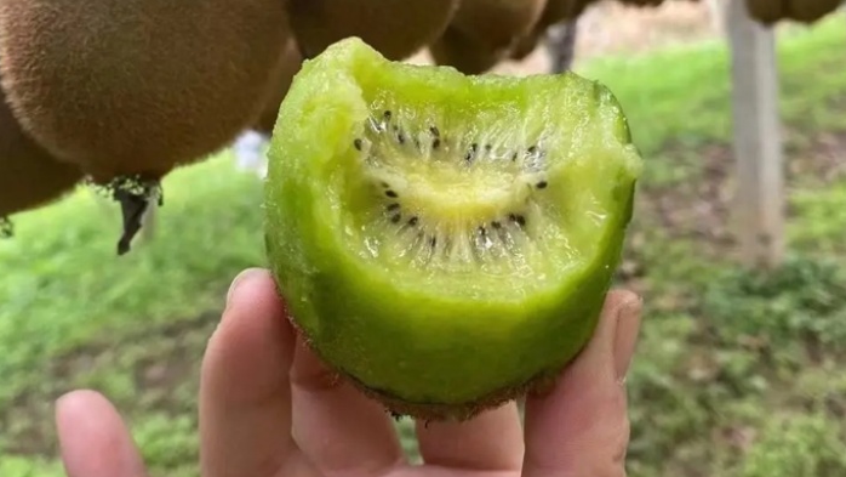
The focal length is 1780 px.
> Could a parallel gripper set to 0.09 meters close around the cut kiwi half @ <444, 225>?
Yes.
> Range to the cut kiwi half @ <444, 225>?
Approximately 11.8 inches.
